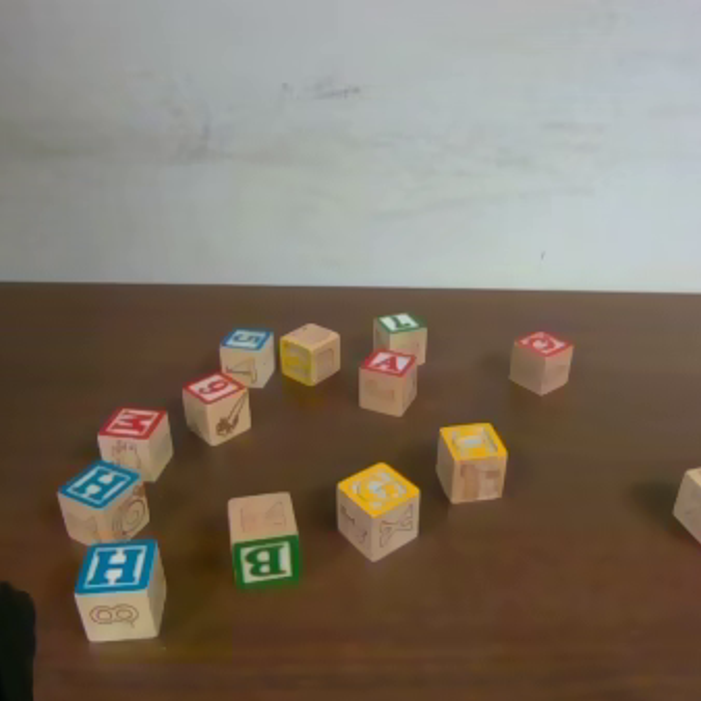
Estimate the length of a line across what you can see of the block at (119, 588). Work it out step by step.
Physical size ≈ 4.0 cm
Edges: (116, 544), (124, 639)
Apparent size = √((124 − 116)² + (639 − 544)²) = 95 px
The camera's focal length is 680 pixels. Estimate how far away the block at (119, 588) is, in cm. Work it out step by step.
Distance = focal length × physical size / apparent size = 680 × 4.0 / 95 = 28.6 cm
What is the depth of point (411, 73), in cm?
53.4
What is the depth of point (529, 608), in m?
0.306
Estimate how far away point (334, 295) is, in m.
0.606
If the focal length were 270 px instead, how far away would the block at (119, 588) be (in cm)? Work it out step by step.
Distance = focal length × physical size / apparent size = 270 × 4.0 / 95 = 11.4 cm
